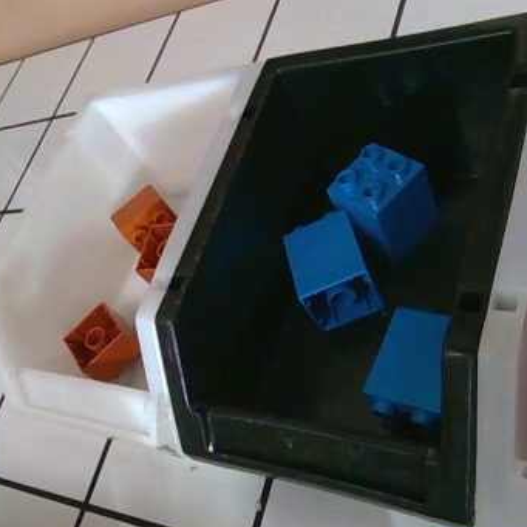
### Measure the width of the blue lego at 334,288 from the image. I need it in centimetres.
3.0 centimeters

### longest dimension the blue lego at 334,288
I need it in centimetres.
4.9 centimeters

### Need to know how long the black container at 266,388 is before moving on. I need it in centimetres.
18.2 centimeters

